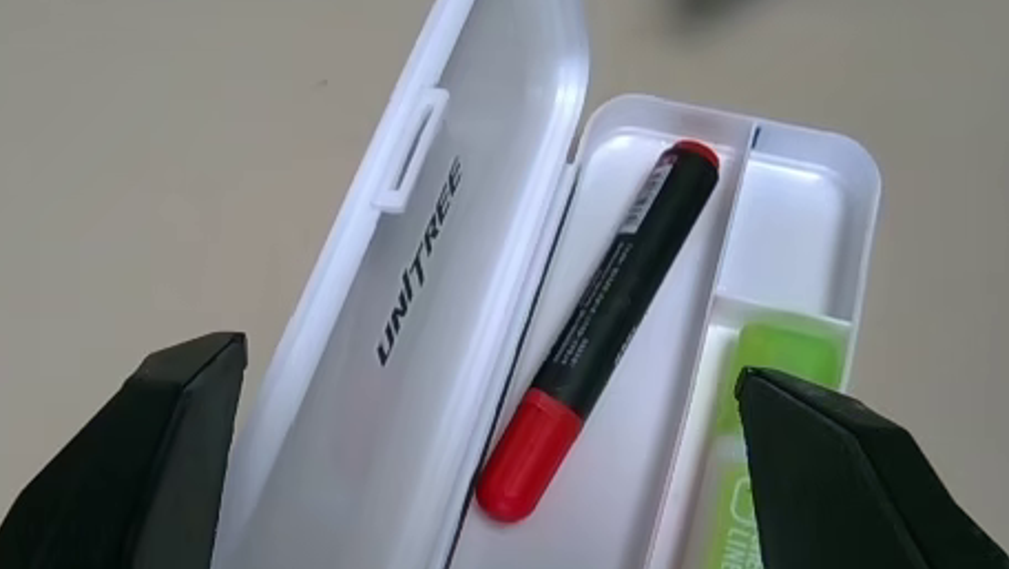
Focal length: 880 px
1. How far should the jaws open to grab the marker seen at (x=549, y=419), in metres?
0.017
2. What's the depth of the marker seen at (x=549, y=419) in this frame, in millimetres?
226
